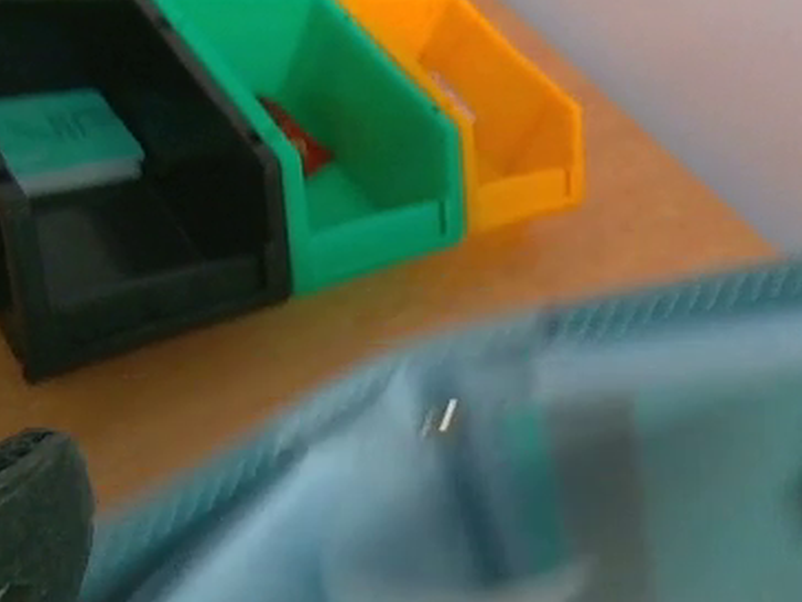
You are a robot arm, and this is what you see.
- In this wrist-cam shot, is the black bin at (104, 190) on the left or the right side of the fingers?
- Should be left.
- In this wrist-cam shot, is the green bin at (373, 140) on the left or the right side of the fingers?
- Should be left.
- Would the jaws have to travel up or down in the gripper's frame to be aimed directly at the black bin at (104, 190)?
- Move down.
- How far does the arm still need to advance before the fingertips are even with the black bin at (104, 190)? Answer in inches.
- Approx. 12.3 in.
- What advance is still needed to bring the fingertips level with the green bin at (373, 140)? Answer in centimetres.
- Roughly 40.5 cm ahead of the tips.
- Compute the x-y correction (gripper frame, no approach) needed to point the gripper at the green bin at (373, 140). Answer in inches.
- It's 3.0 in left and 5.3 in down in the gripper's frame.
